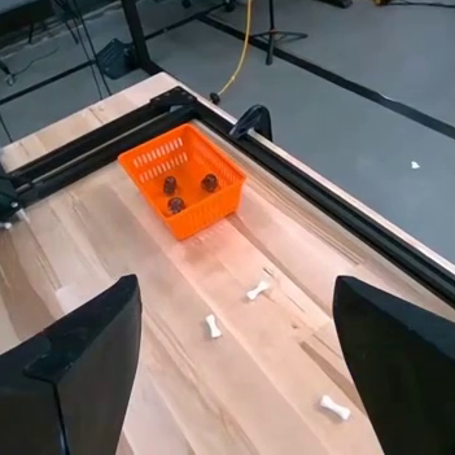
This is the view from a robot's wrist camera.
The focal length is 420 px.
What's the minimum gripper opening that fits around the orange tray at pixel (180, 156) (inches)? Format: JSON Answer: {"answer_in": 4.7}
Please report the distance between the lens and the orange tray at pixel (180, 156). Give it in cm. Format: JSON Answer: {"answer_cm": 60.5}
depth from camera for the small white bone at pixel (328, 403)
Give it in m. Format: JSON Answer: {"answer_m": 0.362}
